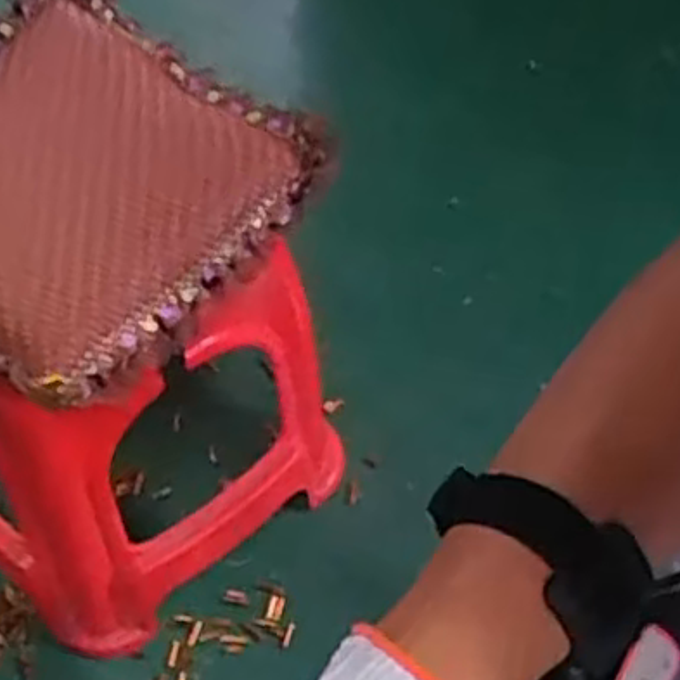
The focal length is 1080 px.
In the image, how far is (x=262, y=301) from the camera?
0.91m

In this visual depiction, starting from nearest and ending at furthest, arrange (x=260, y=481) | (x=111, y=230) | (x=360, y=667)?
(x=360, y=667) → (x=111, y=230) → (x=260, y=481)

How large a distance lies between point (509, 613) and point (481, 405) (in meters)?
1.05

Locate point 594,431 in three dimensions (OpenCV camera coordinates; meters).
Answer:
(0.092, 0.034, 0.393)

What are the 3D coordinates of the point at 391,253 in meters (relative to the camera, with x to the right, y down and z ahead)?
(0.068, -0.113, 1.449)

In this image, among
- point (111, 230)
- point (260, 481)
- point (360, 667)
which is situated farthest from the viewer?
point (260, 481)

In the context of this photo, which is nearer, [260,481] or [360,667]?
[360,667]

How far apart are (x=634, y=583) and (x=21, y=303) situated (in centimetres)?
56.7

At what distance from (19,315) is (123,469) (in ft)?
1.64

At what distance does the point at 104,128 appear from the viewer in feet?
2.95

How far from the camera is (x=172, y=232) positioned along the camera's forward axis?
83.7cm

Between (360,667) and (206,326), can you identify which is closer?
(360,667)

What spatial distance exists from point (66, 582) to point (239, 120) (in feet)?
1.63

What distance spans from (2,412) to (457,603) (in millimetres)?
598

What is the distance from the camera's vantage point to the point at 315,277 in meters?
1.30

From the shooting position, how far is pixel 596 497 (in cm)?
40.0

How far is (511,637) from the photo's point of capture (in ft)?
1.03

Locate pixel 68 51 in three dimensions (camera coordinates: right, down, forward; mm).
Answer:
(-230, -243, 929)

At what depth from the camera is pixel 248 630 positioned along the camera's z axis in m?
1.17

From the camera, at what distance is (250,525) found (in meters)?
1.15

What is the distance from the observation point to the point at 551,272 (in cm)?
183.7

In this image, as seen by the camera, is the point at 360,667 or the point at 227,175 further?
the point at 227,175

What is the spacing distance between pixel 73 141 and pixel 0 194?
3.09 inches
